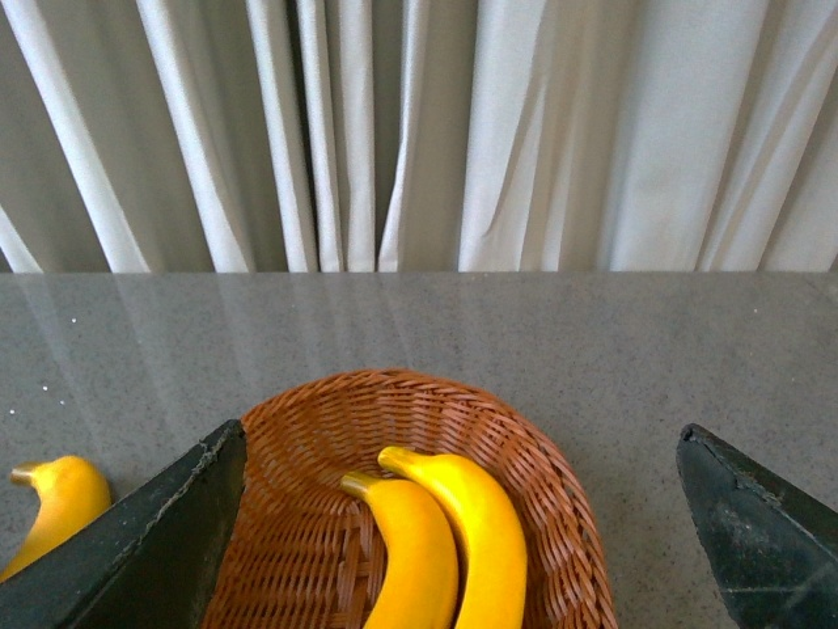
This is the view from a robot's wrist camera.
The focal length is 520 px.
Is the wicker basket at column 303, row 434 right of the gripper or left of it? Tell me briefly. Left, judging by the image.
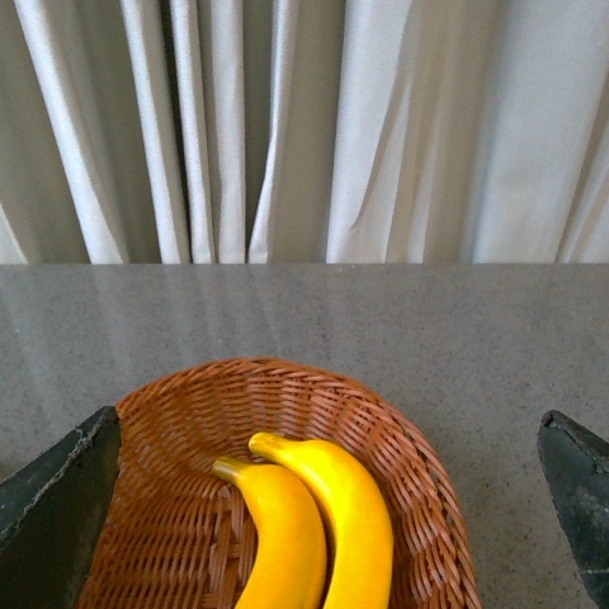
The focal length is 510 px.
Is the wicker basket at column 263, row 376 right of the gripper or left of it? Tell me briefly. Left, judging by the image.
